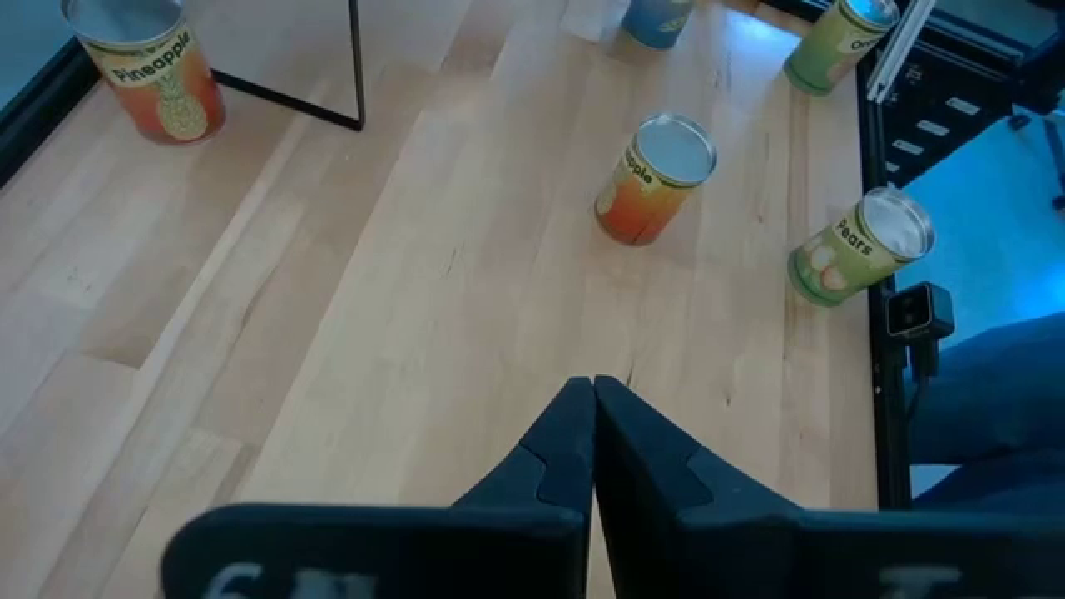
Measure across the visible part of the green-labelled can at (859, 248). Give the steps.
True size ≈ 6.1 cm
Edges: (842, 219), (878, 281)
Apparent size = √((878 - 842)² + (281 - 219)²) = 72 px
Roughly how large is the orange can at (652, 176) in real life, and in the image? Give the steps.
True size ≈ 11.4 cm
Edges: (606, 231), (697, 125)
Apparent size = √((697 - 606)² + (231 - 125)²) = 140 px
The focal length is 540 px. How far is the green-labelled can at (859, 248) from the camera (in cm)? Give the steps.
Distance from the camera = focal length · true size / apparent size = 540 · 6.1 / 72 = 45.8 cm
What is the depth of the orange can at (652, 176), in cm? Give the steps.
Distance from the camera = focal length · true size / apparent size = 540 · 11.4 / 140 = 44.0 cm
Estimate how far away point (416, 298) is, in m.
0.421
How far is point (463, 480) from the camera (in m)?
0.376
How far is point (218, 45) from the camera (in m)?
0.471
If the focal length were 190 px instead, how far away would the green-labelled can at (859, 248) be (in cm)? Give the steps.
Distance from the camera = focal length · true size / apparent size = 190 · 6.1 / 72 = 16.1 cm
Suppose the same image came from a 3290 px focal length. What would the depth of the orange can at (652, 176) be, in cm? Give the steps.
Distance from the camera = focal length · true size / apparent size = 3290 · 11.4 / 140 = 267.9 cm
